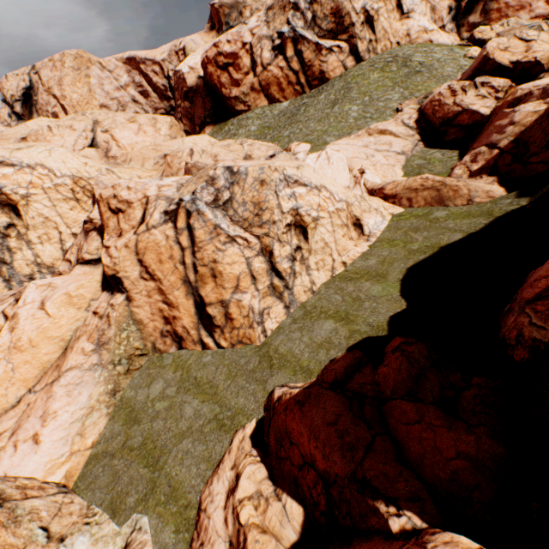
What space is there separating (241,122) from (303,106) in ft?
36.0

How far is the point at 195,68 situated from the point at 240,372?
6200 centimetres

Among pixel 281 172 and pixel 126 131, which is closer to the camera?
pixel 281 172

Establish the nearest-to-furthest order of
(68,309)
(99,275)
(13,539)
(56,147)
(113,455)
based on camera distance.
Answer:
1. (13,539)
2. (113,455)
3. (68,309)
4. (99,275)
5. (56,147)

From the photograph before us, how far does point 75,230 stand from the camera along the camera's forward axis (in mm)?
25688

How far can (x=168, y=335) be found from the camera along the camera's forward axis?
15.3m

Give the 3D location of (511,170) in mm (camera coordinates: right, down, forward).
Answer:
(14244, -6259, 16484)

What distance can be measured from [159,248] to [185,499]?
10.9m

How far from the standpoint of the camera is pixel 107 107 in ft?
221

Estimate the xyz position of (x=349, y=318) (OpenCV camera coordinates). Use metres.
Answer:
(3.43, 2.02, 12.53)

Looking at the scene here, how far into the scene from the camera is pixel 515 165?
16.5 metres

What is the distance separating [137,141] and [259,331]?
4075 centimetres

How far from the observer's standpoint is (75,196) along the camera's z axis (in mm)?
25781

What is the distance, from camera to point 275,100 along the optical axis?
47.1m

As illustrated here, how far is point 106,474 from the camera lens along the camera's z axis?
11.1m

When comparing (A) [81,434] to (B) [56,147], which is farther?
(B) [56,147]

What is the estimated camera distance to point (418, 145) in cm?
2484

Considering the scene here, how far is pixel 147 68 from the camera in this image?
61.8m

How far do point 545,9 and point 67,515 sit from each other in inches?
3381

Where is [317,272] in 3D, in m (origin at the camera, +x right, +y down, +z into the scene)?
(2.37, -0.12, 15.05)

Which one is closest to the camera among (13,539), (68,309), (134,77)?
(13,539)

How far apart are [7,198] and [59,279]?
41.8ft

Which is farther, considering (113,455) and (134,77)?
(134,77)
